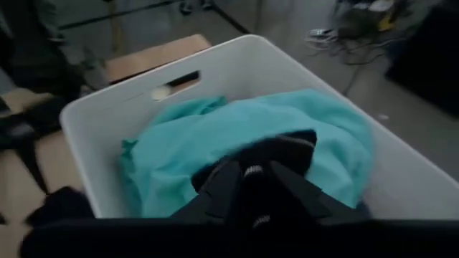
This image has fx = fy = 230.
[INFO] tool tip to the tee at column 237, row 136: 14.6 cm
